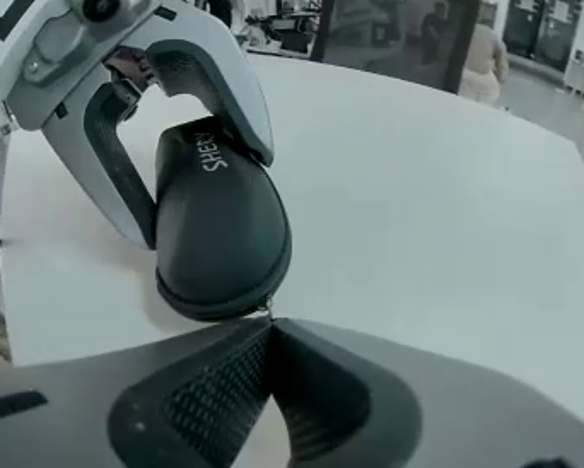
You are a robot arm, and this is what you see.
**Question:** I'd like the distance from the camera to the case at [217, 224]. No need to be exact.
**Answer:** The distance between the lens and the case at [217, 224] is 4 in.

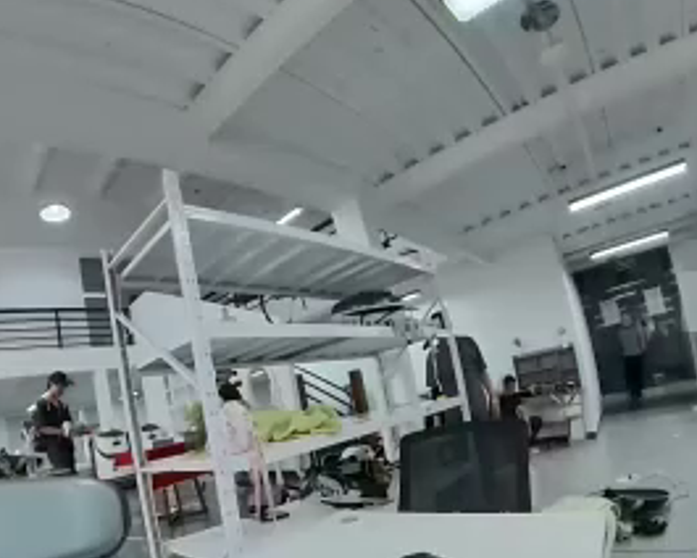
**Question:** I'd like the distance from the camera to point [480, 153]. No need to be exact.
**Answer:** The distance between the lens and point [480, 153] is 135 in.

